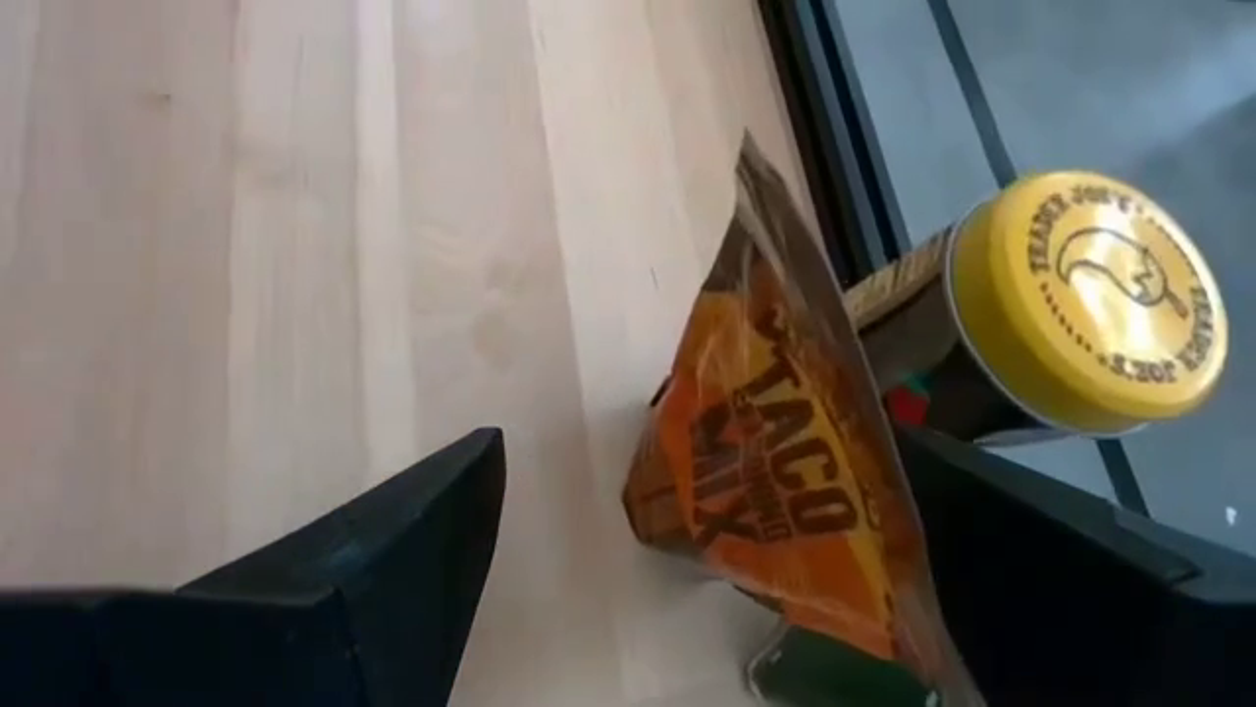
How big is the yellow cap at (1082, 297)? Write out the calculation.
True size ≈ 4.6 cm
Opposite edges: (1007, 188), (1164, 416)
Size in the image = √((1164 - 1007)² + (416 - 188)²) = 277 px
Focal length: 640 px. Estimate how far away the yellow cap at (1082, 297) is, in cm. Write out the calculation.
Depth = focal length × true size / size in the image = 640 × 4.6 / 277 = 10.6 cm
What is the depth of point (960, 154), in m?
1.522
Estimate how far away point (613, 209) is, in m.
0.214
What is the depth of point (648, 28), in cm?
24.4
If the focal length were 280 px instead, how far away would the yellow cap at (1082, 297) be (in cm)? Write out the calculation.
Depth = focal length × true size / size in the image = 280 × 4.6 / 277 = 4.6 cm
